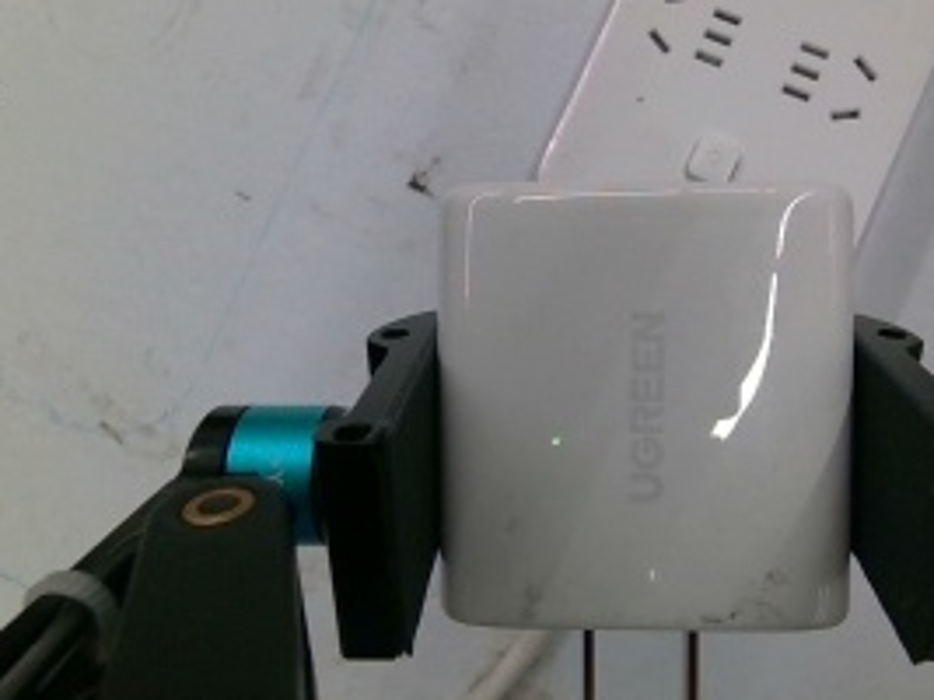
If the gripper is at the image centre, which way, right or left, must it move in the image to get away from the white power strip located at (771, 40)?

left

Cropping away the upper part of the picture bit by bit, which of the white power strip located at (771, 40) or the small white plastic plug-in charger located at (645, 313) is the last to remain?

the small white plastic plug-in charger

